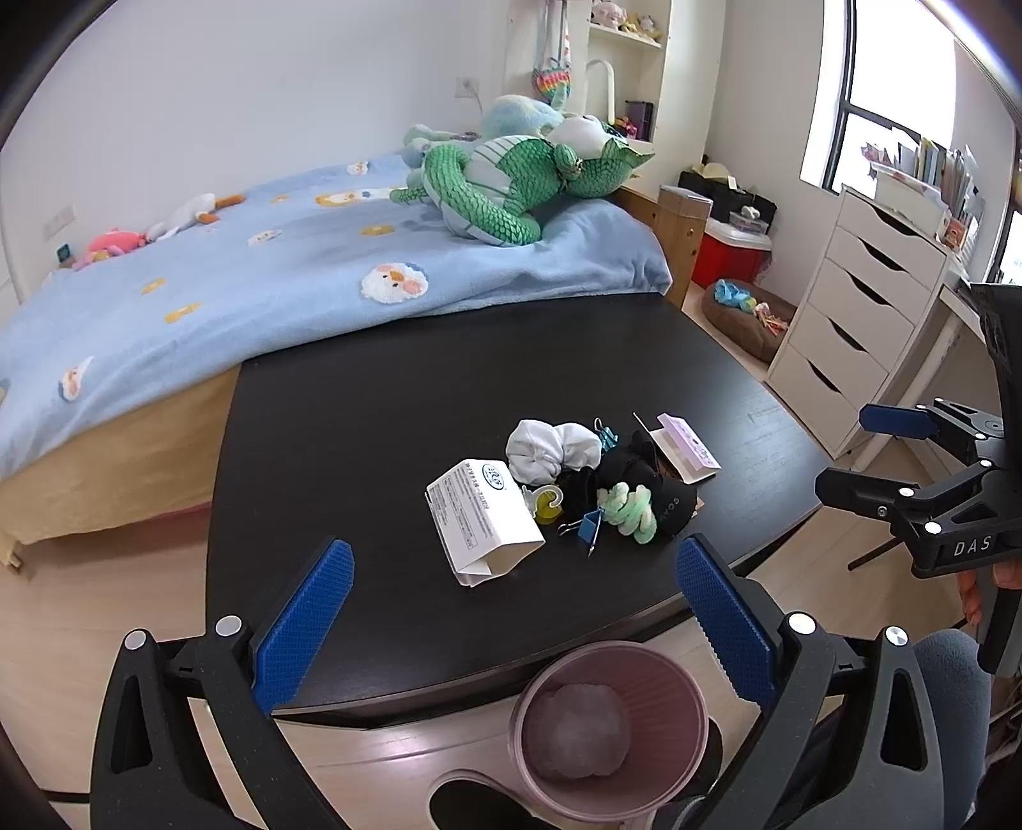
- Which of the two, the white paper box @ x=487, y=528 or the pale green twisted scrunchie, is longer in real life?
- The white paper box.
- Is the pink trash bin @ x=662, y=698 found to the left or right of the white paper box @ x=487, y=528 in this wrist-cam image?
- Right.
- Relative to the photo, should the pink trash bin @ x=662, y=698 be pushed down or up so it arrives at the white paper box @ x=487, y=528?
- Up.
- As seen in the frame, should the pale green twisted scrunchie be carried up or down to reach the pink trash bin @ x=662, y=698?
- Down.
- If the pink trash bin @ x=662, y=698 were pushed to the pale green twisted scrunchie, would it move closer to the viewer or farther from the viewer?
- Closer.
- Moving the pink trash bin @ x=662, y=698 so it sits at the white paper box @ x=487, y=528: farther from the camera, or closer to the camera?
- Closer.
